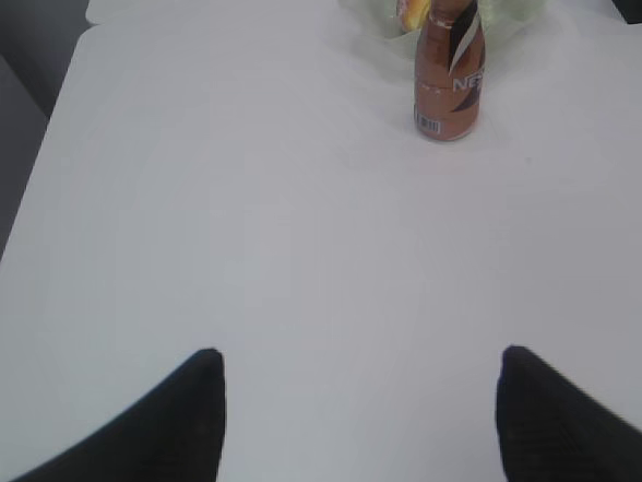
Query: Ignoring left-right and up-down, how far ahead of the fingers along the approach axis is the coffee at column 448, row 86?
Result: Approximately 34.7 cm.
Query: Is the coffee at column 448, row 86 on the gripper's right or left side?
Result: Right.
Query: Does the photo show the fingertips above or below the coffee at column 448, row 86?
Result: Below.
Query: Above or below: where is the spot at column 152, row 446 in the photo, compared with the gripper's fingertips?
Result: Below.
